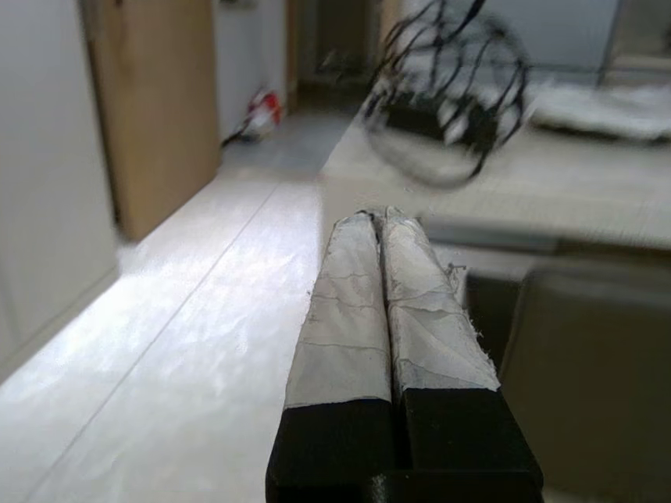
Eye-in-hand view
What depth does the camera see the point at (227, 151) at in centimeters? Digits only.
359
Say the depth of the point at (119, 19). Answer in centimeters. Digits only.
194
is the point at (37, 495) nearer to camera compared to the point at (311, 151)
Yes.
